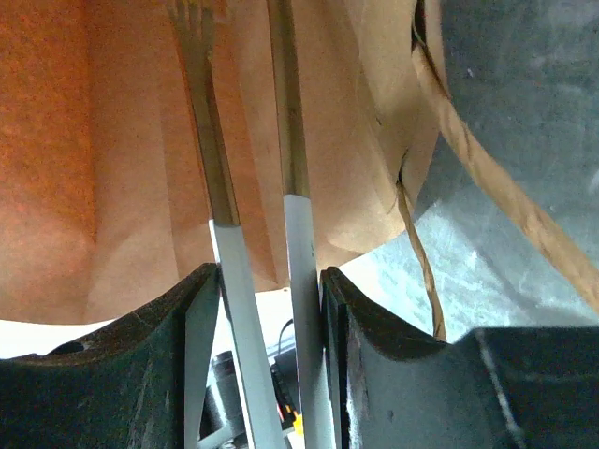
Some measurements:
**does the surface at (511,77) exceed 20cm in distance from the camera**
no

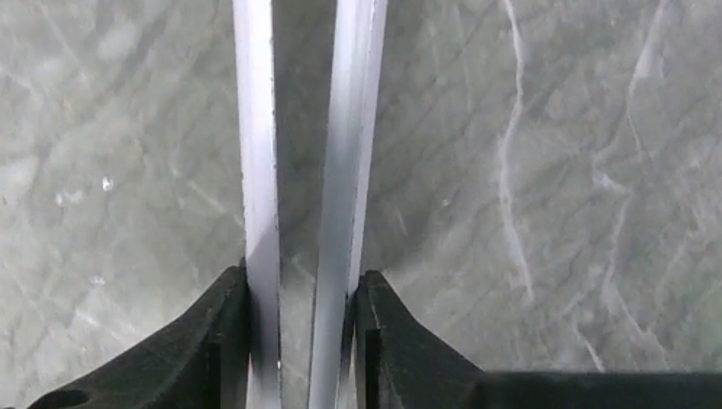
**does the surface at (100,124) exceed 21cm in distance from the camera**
no

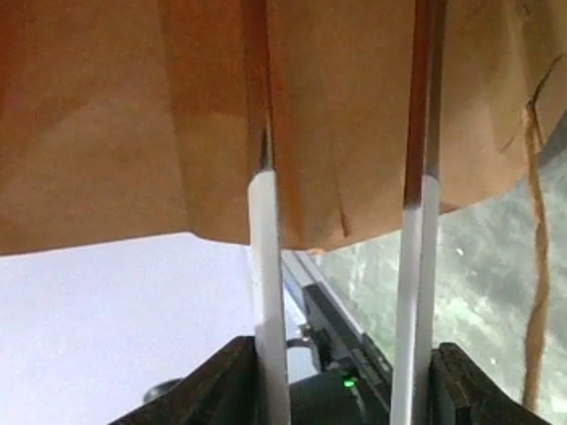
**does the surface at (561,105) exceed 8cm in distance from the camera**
yes

